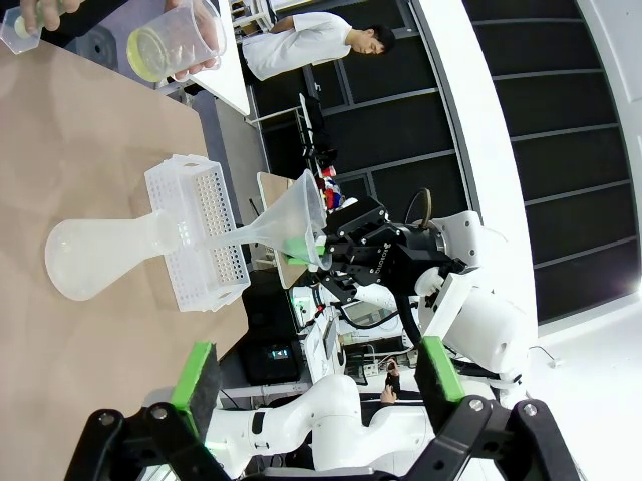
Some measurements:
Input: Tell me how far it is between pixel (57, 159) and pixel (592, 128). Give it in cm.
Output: Roughly 533.6 cm in a straight line.
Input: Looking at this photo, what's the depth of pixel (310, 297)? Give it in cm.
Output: 191.5 cm from the camera.
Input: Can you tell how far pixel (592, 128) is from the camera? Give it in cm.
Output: It's roughly 365.8 cm from the lens.
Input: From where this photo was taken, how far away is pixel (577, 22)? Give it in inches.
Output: Close to 135.4 in.
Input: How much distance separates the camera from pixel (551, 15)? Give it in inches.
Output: Estimated at 138.5 in.
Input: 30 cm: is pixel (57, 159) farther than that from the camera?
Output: yep
